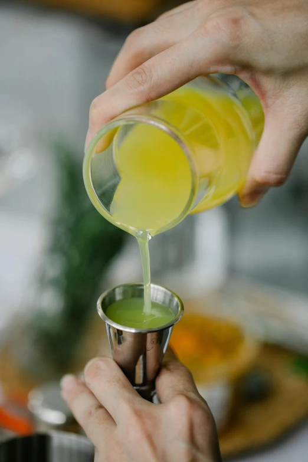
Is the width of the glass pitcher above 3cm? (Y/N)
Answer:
Y.
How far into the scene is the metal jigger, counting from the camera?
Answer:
Around 35.9cm.
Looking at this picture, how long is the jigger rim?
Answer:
Around 4.1cm.
